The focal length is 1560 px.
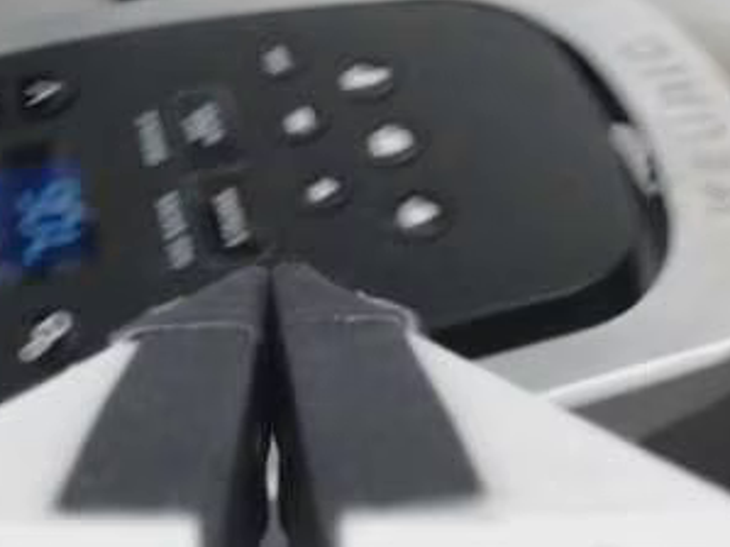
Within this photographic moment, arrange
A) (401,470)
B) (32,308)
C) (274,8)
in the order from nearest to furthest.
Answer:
1. (401,470)
2. (32,308)
3. (274,8)

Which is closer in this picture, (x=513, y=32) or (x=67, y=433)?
(x=67, y=433)

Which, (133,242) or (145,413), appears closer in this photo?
(145,413)

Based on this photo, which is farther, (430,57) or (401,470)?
(430,57)

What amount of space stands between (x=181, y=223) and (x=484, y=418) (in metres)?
0.16

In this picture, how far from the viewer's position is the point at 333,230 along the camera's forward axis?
24.3cm

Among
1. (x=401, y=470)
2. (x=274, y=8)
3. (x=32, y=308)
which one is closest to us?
(x=401, y=470)

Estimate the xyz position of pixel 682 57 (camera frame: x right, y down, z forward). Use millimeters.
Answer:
(56, -38, 278)

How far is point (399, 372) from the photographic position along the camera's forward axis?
0.09m

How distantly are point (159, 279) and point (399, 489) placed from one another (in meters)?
0.17

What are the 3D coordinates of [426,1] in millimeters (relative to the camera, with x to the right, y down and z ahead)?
(11, -49, 280)

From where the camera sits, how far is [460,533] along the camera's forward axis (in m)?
0.07

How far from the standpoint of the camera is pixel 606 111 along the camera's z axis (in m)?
0.27

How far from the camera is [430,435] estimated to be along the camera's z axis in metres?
0.08

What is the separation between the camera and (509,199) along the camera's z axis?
0.25m

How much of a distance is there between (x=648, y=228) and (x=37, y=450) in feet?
0.60

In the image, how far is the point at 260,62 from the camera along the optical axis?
266 mm

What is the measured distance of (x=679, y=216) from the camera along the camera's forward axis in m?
0.25

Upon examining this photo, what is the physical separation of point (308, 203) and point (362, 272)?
0.01m

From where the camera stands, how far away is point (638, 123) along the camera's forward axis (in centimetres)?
26.6

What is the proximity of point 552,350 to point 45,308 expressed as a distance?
7.7 centimetres

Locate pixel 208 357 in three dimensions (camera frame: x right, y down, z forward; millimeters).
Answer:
(-10, 5, 97)
